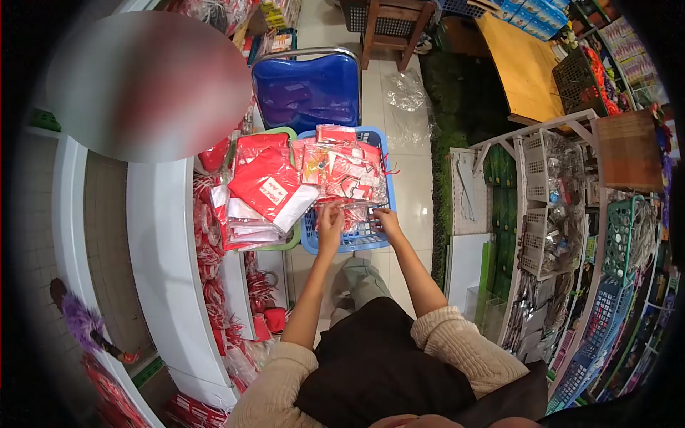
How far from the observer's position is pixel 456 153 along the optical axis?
1235mm

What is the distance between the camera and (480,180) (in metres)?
1.25

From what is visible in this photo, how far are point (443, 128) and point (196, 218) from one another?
56.06 inches

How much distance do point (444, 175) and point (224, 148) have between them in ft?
3.90

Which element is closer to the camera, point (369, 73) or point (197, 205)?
point (197, 205)

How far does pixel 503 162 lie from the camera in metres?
1.00

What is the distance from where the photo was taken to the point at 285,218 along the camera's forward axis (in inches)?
24.59

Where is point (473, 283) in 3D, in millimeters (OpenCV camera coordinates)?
(786, 438, 1212)

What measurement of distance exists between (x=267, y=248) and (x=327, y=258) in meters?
0.30

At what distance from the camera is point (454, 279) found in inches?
48.02

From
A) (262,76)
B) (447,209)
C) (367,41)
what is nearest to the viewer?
(262,76)

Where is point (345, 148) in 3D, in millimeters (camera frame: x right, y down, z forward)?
(-19, -218, 696)

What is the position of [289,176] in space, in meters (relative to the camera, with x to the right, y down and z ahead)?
(-0.186, -0.120, 0.642)

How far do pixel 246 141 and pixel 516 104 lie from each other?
107.5 centimetres

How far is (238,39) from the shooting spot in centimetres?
60.5

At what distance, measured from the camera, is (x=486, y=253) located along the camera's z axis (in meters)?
1.21

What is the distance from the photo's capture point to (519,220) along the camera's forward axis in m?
0.86

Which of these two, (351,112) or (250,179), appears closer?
(250,179)

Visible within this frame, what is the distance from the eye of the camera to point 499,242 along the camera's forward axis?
1.18 metres

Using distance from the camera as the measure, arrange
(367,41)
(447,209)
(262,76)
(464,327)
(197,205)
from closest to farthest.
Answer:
1. (464,327)
2. (262,76)
3. (197,205)
4. (367,41)
5. (447,209)

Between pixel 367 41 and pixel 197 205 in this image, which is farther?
pixel 367 41

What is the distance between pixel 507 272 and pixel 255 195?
146.0 centimetres

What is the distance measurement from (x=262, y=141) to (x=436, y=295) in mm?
698
